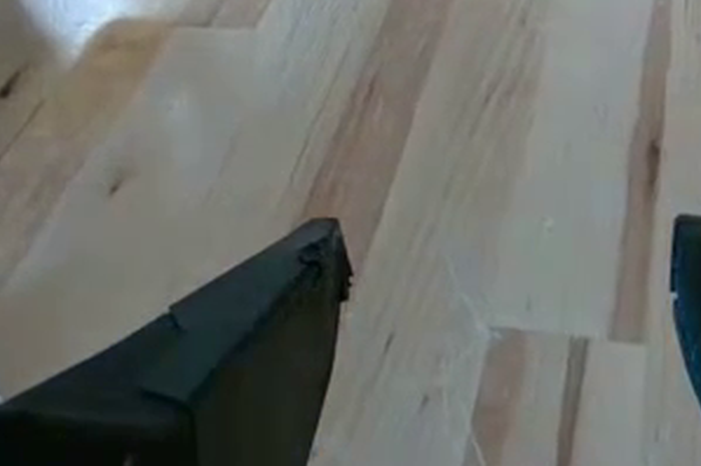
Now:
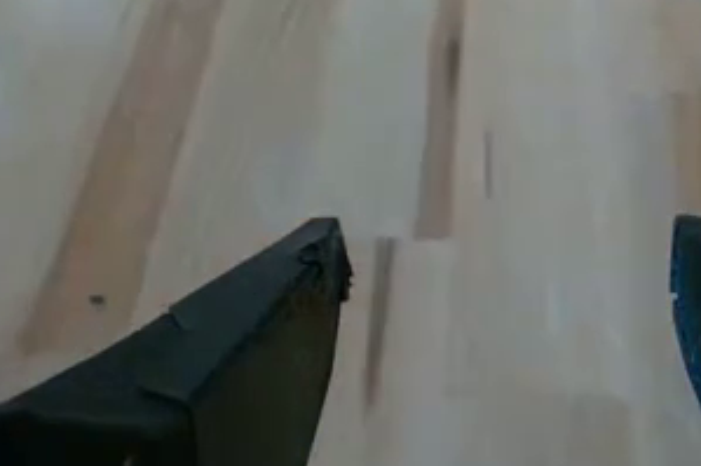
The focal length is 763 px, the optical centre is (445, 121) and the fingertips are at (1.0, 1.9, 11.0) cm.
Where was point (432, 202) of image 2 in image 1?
[628, 304]
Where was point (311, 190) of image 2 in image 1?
[502, 279]
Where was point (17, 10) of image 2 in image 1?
[233, 72]
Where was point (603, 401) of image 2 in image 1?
out of view
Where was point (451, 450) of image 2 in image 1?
out of view
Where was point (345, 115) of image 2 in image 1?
[540, 207]
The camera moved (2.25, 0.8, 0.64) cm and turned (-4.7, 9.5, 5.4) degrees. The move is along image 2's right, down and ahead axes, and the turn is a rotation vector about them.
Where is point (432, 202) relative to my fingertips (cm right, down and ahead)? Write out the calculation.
Match in image 1: (628, 304)
Lens distortion: small
Without the rotation = (628, 304) rotated by (4.7, -9.5, -5.4) degrees = (509, 224)
Disparity in x = 509 - 432 = 77 px
Pixels from centre = 509 - 445 = 64 px
Depth = (focal length × move right - pixels from centre × move ahead) / disparity = (763 × 2.25 - 64 × 0.64) / 77 = (1716.75 - 40.96) / 77 = 1675.79 / 77 = 21.8 cm
Right of the camera = (x - centre x) × depth / focal length = (432 - 445) × 21.8 / 763 = -0.4 cm
Down from the camera = (y - centre y) × depth / focal length = (202 - 121) × 21.8 / 763 = 2.3 cm
Offset = (right, down, depth) - fingertips = (-0.4, 2.3, 21.8) - (1.0, 1.9, 11.0) = (-1.4, 0.4, 10.8) cm
Between the fingers? no
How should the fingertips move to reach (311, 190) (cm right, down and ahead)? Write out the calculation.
Match in image 1: (502, 279)
Lens distortion: small
Without the rotation = (502, 279) rotated by (4.7, -9.5, -5.4) degrees = (387, 215)
Disparity in x = 387 - 311 = 76 px
Pixels from centre = 387 - 445 = -58 px
Depth = (focal length × move right - pixels from centre × move ahead) / disparity = (763 × 2.25 - (-58) × 0.64) / 76 = (1716.75 - (-37.12)) / 76 = 1753.87 / 76 = 23.1 cm
Right of the camera = (x - centre x) × depth / focal length = (311 - 445) × 23.1 / 763 = -4.1 cm
Down from the camera = (y - centre y) × depth / focal length = (190 - 121) × 23.1 / 763 = 2.1 cm
Offset = (right, down, depth) - fingertips = (-4.1, 2.1, 23.1) - (1.0, 1.9, 11.0) = (-5.1, 0.2, 12.1) cm
Between the fingers? no
